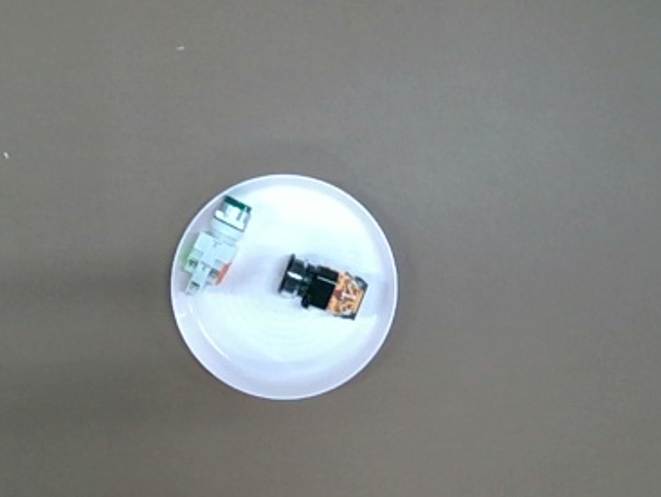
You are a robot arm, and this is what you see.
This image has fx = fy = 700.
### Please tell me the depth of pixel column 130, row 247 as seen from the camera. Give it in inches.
22.8 inches

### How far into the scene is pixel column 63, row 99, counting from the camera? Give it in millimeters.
572 millimeters

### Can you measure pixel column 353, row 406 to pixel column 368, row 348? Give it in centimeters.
5.4 centimeters

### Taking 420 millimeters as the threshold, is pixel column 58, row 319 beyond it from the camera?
yep

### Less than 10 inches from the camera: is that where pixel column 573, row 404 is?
nope

